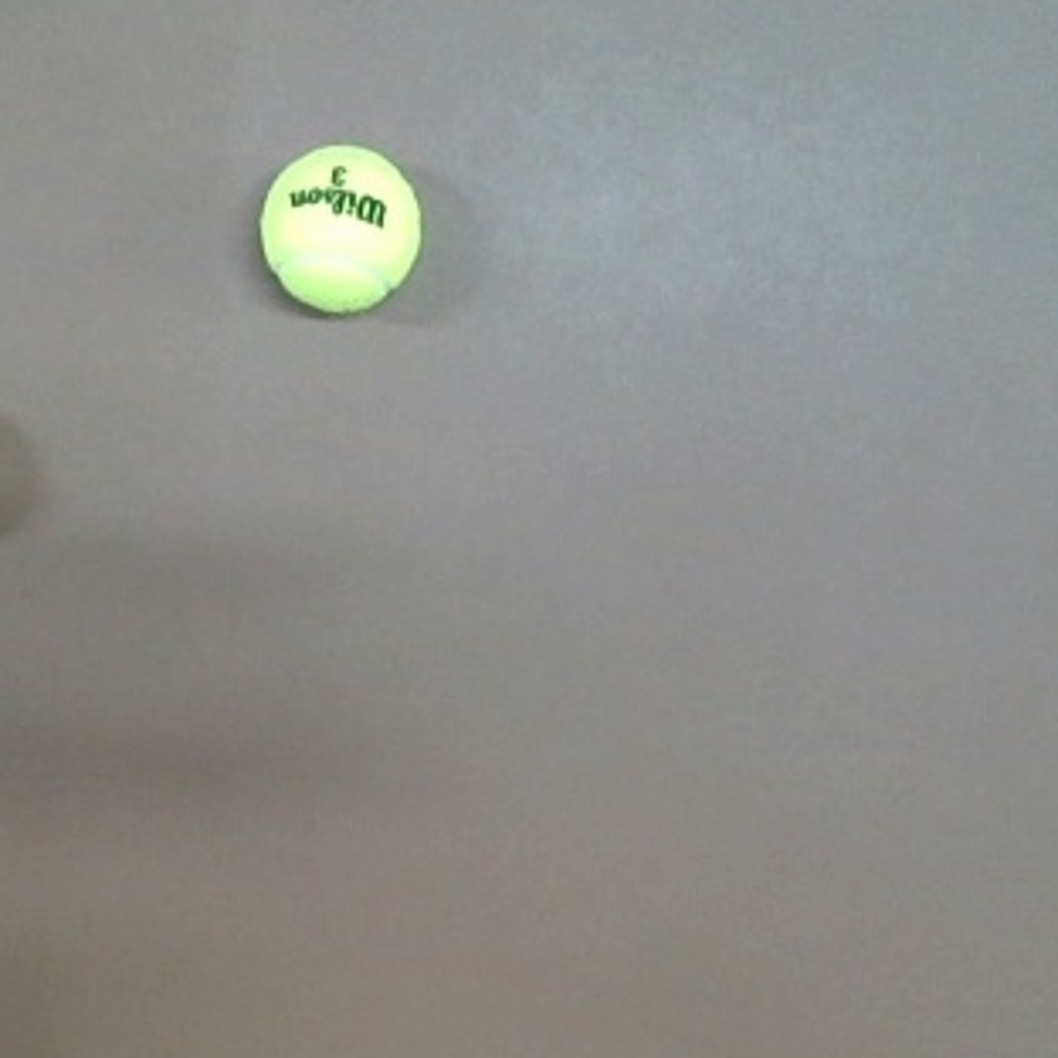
The Wilson ball is roughly 6.8cm across.
